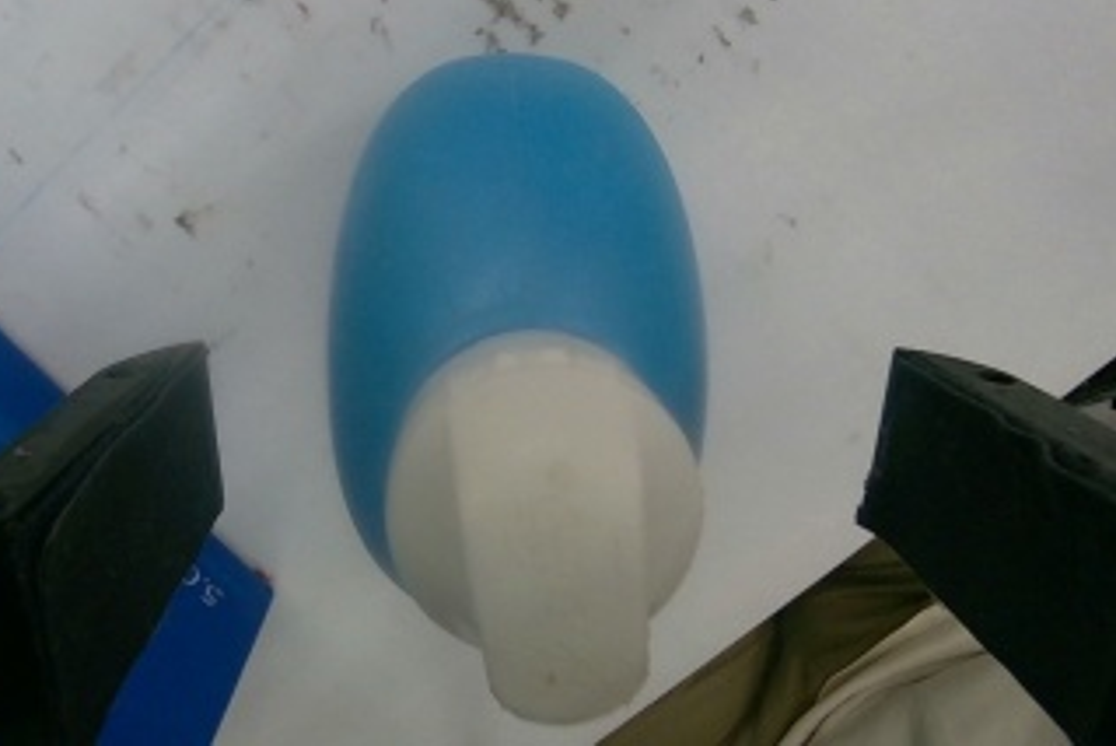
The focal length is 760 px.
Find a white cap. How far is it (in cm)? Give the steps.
Location: (544, 488)
Opposite edges: (434, 380), (646, 631)
Size in pixels = √((646 − 434)² + (631 − 380)²) = 329 px
True size ≈ 3.1 cm
Depth = focal length × true size / size in pixels = 760 × 3.1 / 329 = 7.2 cm
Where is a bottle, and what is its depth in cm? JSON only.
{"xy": [519, 355], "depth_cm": 7.8}
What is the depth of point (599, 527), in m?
0.07
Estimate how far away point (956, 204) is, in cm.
26.2
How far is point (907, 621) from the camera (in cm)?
42.4
